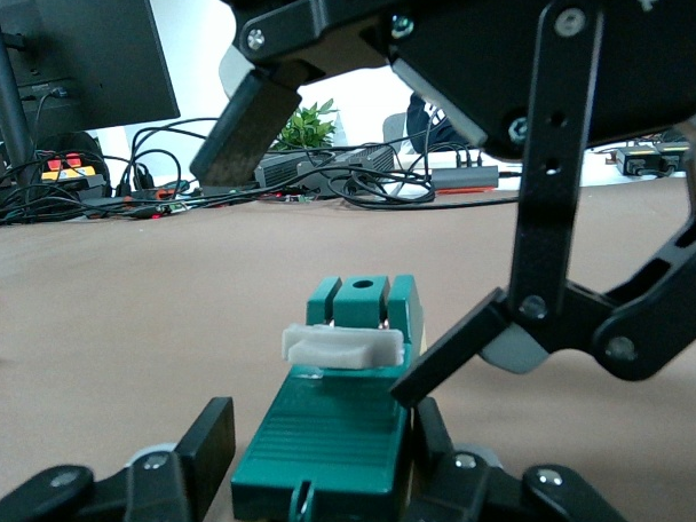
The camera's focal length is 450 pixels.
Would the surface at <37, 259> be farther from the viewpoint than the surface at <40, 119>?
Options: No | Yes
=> No
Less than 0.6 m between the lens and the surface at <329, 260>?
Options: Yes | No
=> Yes
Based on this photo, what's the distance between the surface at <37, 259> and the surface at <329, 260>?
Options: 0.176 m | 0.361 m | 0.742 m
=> 0.361 m
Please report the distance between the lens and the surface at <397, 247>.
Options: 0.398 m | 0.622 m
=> 0.398 m
